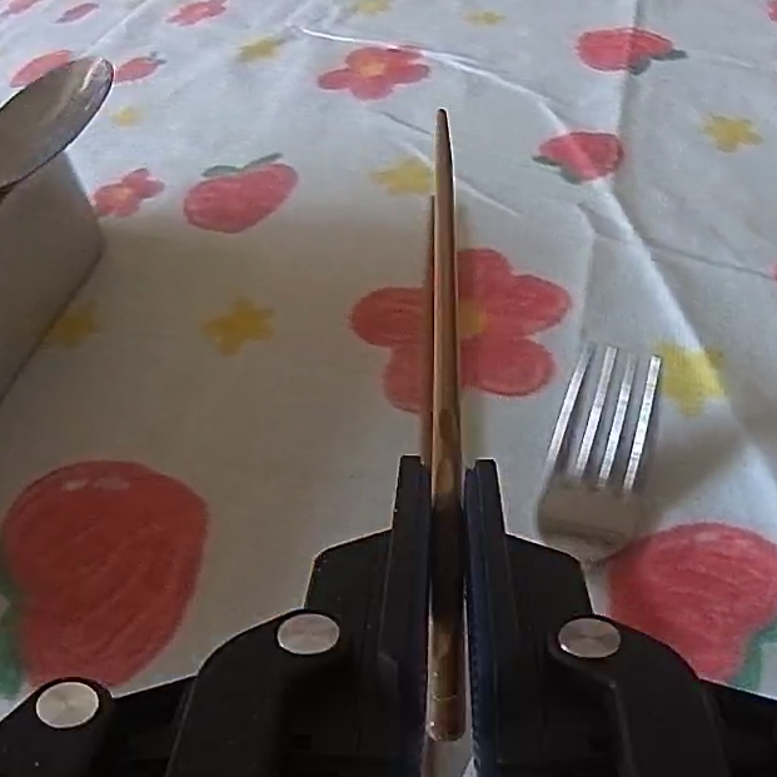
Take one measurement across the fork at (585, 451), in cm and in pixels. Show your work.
Real size ≈ 2.6 cm
Opposite edges: (549, 445), (643, 463)
Size in the image = √((643 − 549)² + (463 − 445)²) = 96 px
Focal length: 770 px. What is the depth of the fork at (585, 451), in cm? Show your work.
Depth = focal length × real size / size in the image = 770 × 2.6 / 96 = 20.9 cm
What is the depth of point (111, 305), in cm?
27.6
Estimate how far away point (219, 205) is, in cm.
31.3
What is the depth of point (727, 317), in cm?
23.4
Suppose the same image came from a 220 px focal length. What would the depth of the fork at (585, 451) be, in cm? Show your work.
Depth = focal length × real size / size in the image = 220 × 2.6 / 96 = 6.0 cm
